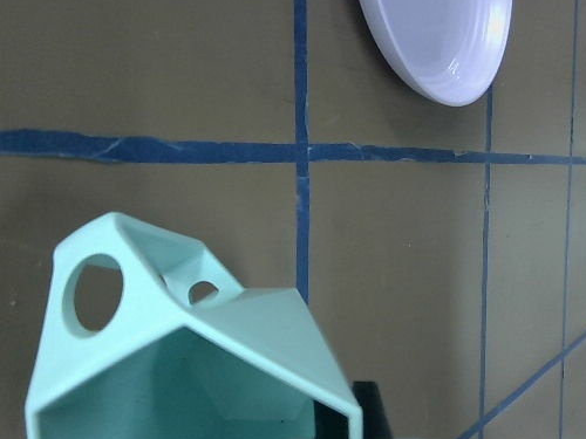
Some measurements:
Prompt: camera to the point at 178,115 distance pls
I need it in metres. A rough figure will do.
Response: 0.25 metres, roughly.

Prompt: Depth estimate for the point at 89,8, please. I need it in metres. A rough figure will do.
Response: Looks like 0.21 metres.

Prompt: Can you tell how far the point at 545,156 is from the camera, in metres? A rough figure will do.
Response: I'd estimate 0.62 metres.

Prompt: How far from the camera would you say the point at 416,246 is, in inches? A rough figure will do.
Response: It's 16 inches away.

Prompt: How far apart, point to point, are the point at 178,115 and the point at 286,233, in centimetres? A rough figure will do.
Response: ~9 centimetres

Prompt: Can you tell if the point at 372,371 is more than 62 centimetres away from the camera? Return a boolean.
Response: False

